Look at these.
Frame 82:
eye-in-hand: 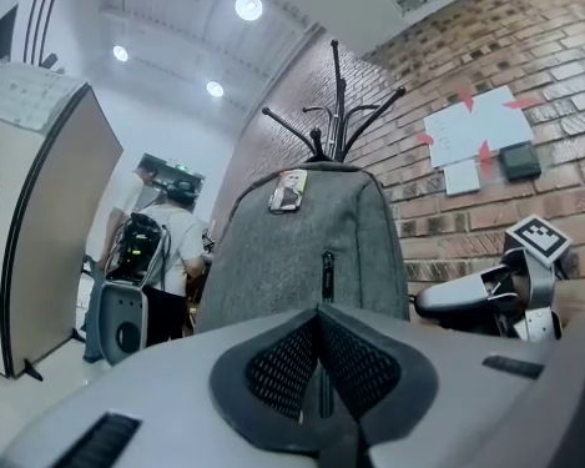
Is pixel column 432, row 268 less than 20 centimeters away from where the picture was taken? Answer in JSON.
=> {"answer": false}
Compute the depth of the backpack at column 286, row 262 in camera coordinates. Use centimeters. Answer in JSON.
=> {"answer_cm": 17.7}
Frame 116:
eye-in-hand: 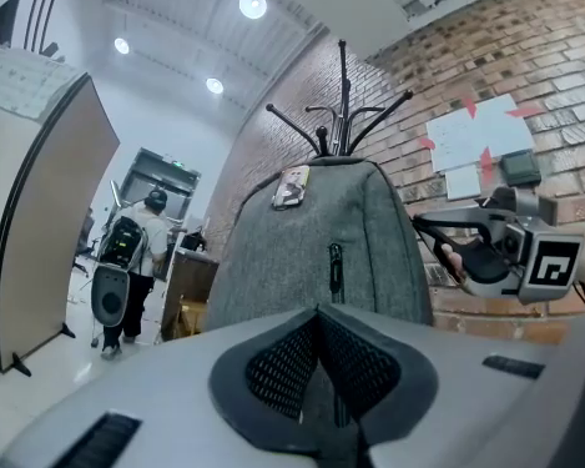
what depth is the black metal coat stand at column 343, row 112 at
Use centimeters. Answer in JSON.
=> {"answer_cm": 42.3}
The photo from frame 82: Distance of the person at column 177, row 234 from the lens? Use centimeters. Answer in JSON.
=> {"answer_cm": 94.9}
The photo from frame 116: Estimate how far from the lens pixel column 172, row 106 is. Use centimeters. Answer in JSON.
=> {"answer_cm": 365.3}
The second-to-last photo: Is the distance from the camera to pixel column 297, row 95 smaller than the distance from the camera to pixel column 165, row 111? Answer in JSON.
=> {"answer": true}
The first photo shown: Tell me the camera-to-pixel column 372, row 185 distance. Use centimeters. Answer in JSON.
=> {"answer_cm": 19.7}
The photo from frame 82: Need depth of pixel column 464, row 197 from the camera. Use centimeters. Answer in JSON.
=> {"answer_cm": 36.7}
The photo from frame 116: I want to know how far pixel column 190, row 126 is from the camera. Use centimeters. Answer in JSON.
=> {"answer_cm": 390.4}
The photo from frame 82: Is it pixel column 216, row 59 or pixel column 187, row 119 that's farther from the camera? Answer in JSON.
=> {"answer": "pixel column 187, row 119"}
